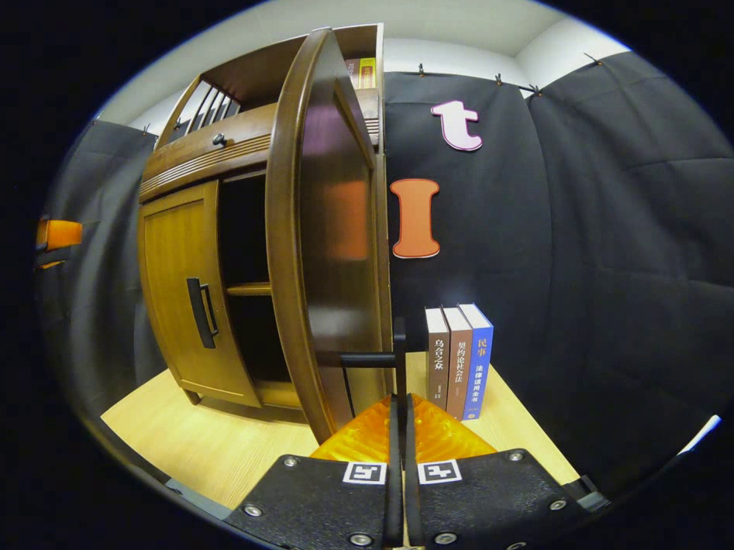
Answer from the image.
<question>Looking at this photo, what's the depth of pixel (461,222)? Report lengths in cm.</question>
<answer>around 79.7 centimetres</answer>
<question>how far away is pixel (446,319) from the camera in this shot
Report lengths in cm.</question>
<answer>around 48.8 centimetres</answer>
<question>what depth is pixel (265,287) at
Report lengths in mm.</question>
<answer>around 393 millimetres</answer>
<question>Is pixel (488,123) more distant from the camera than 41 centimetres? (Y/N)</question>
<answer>Y</answer>
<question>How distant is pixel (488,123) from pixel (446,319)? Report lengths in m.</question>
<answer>around 0.921 metres</answer>
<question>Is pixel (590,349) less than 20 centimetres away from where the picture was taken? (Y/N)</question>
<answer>N</answer>
